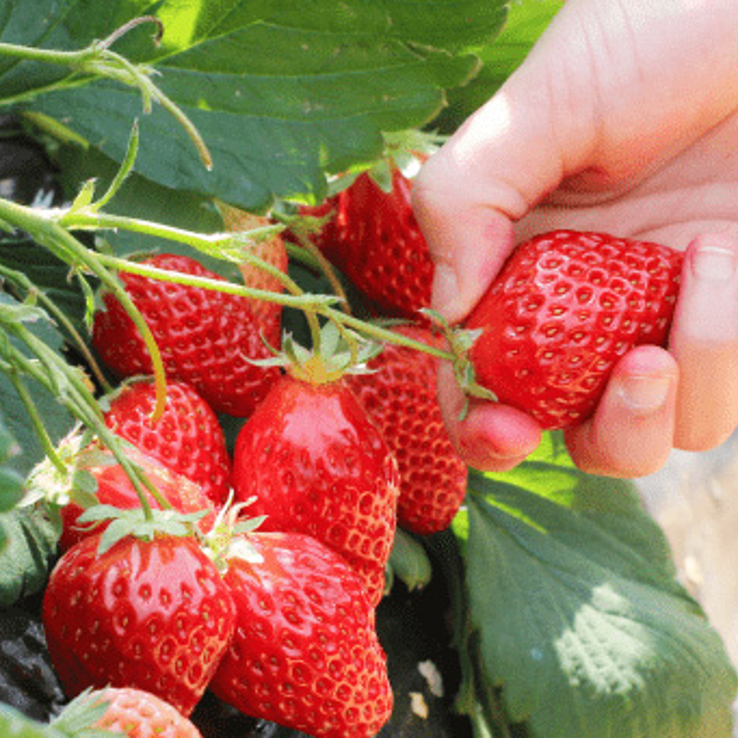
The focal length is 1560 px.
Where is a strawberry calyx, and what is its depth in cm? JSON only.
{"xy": [141, 524], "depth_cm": 28.1}
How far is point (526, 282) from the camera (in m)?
0.31
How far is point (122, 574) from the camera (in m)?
0.28
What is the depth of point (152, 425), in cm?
31.3
